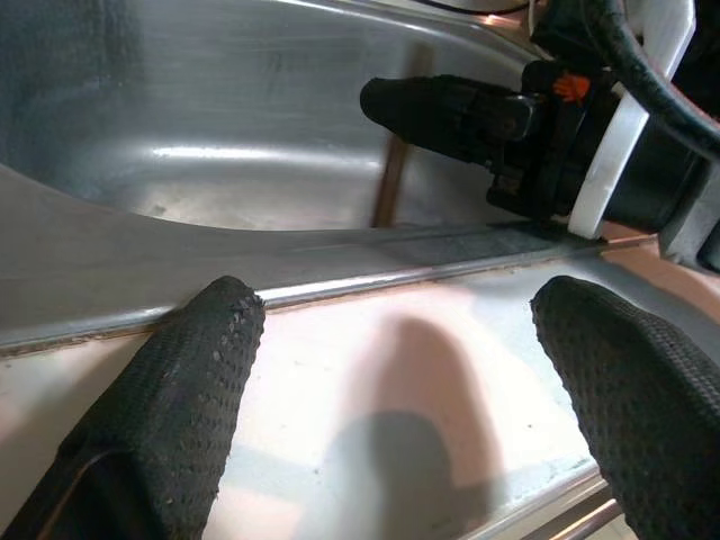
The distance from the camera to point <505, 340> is 128 mm.
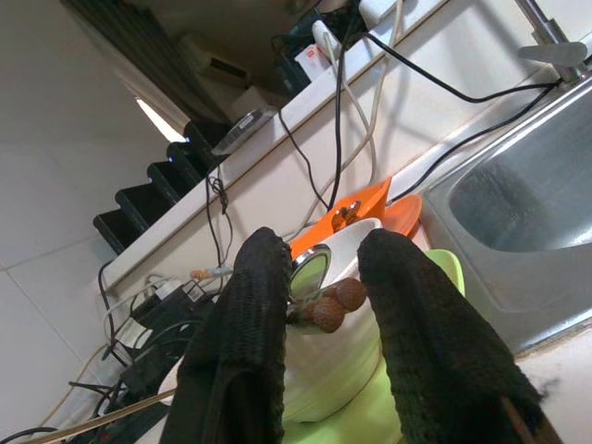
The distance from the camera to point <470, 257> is 271 mm.
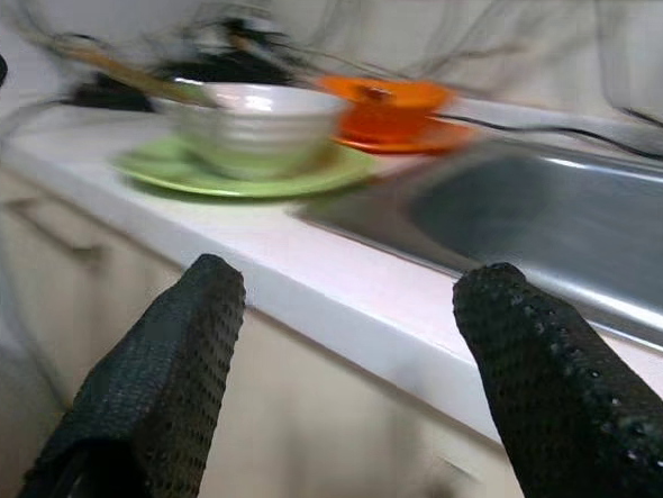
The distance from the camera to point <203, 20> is 895 mm.
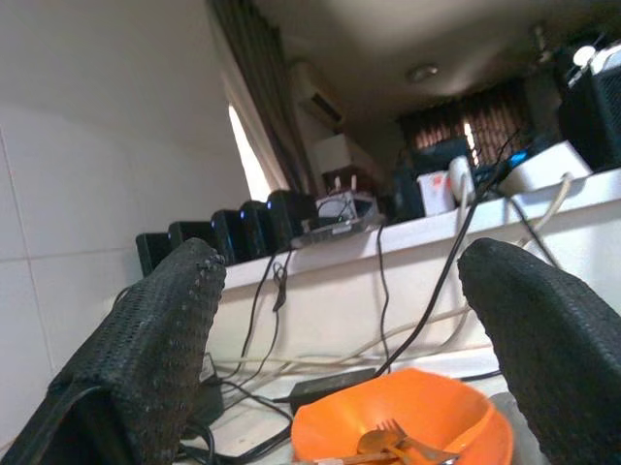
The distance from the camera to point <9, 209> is 647 mm.
